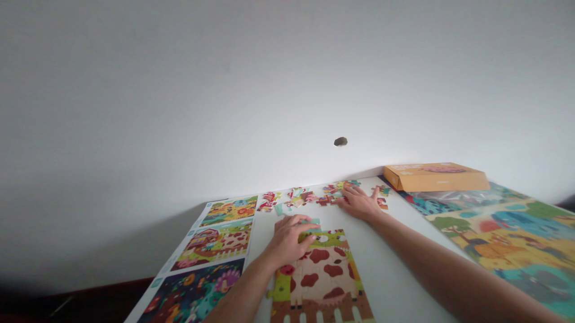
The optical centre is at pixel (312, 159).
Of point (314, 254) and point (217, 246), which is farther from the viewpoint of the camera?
point (217, 246)

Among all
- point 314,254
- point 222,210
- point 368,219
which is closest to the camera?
point 314,254

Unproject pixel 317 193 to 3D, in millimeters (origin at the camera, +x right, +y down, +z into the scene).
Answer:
(19, 155, 487)

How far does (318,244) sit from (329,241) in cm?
2.7

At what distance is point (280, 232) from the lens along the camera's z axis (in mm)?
304

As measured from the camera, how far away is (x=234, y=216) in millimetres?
419

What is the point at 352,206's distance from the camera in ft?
1.219

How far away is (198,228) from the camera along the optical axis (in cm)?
39.0

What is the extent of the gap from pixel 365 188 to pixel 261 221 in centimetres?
35.1

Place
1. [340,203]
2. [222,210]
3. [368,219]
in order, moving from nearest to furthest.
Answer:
[368,219] → [340,203] → [222,210]

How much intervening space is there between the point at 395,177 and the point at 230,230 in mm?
517

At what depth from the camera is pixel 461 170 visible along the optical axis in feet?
1.349

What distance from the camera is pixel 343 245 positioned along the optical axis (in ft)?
1.001

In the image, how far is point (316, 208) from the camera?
1.380ft

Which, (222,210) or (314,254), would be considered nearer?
(314,254)

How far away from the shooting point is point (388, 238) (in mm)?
283

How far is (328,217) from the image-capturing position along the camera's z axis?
382mm

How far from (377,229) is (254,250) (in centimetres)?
28.1

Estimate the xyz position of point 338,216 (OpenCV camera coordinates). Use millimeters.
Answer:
(72, 206, 379)

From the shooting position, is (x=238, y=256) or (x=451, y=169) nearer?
(x=238, y=256)

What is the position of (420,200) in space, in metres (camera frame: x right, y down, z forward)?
(0.314, 0.157, 0.401)

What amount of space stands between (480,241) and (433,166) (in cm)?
26.7

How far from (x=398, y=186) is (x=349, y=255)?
282mm
